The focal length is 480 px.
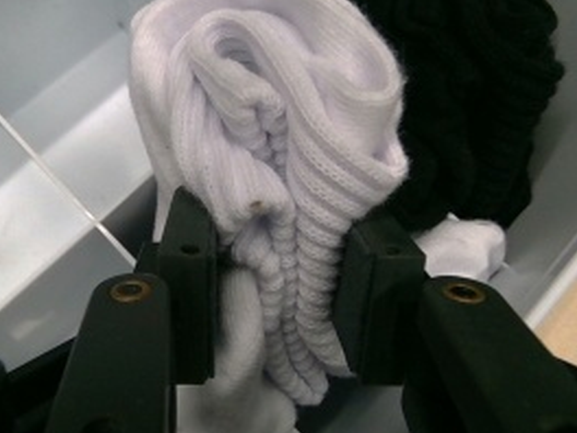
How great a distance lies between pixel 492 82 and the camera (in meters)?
0.110

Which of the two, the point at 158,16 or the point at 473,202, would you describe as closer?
the point at 158,16

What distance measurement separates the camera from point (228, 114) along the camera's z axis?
8.7 centimetres

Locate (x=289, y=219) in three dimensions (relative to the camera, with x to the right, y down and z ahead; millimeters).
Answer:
(0, 1, 92)

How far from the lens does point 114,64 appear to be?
0.182m

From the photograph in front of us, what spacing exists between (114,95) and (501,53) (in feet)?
0.437

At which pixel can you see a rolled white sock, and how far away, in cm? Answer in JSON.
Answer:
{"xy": [272, 123], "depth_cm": 8.8}

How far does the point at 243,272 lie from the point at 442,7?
0.275ft

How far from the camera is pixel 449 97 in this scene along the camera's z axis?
0.114 m

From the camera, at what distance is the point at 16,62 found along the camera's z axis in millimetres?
155

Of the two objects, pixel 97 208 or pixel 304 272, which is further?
pixel 97 208

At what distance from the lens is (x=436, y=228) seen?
105 mm

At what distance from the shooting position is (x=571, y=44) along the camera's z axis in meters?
0.130

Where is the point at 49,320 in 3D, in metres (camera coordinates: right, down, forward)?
(-0.064, 0.028, 0.119)

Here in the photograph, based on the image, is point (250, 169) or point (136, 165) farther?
point (136, 165)

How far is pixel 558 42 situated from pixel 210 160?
0.332 feet

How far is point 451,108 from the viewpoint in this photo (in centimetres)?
11.4

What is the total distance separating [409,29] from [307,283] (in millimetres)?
70
